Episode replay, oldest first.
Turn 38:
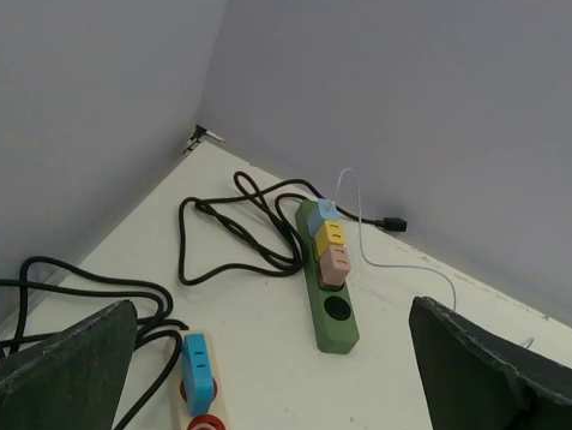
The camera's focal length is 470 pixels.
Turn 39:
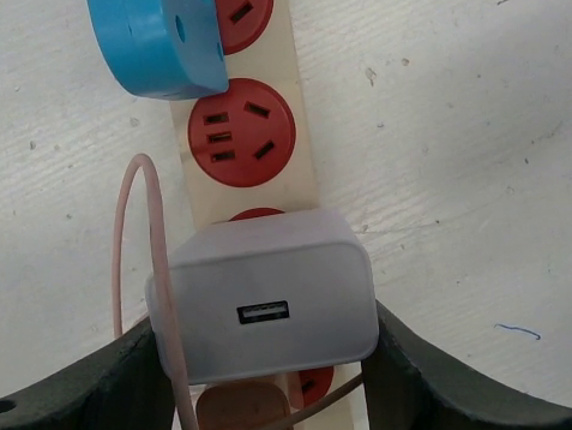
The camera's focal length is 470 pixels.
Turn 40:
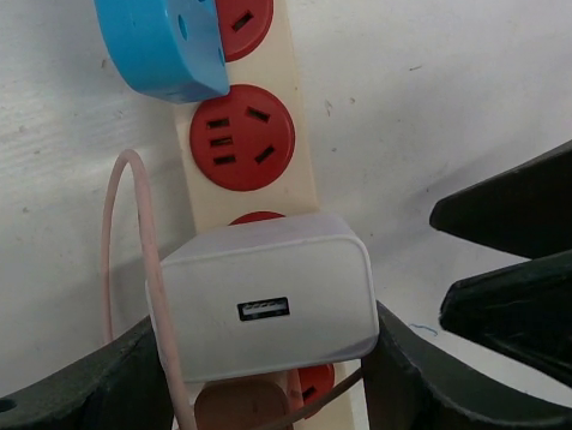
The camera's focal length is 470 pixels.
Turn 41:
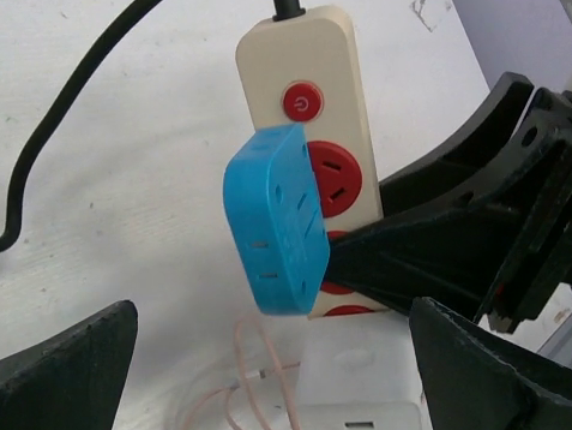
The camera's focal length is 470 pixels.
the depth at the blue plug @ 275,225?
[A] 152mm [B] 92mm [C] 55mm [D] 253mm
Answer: A
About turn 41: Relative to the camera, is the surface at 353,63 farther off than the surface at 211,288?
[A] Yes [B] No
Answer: B
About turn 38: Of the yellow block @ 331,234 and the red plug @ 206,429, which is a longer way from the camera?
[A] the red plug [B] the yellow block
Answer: B
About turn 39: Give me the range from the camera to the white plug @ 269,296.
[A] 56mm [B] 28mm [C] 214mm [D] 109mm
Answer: D
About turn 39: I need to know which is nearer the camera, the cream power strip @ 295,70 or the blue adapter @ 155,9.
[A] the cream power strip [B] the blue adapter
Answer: B
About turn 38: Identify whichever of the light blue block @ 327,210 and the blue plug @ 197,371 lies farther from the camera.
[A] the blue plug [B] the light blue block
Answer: B
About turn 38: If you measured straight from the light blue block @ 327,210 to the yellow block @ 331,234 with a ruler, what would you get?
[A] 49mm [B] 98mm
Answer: A
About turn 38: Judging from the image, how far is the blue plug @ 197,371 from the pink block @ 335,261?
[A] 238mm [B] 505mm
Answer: A
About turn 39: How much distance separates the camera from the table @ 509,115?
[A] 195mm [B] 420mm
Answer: A
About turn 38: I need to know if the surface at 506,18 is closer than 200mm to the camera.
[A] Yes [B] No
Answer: B
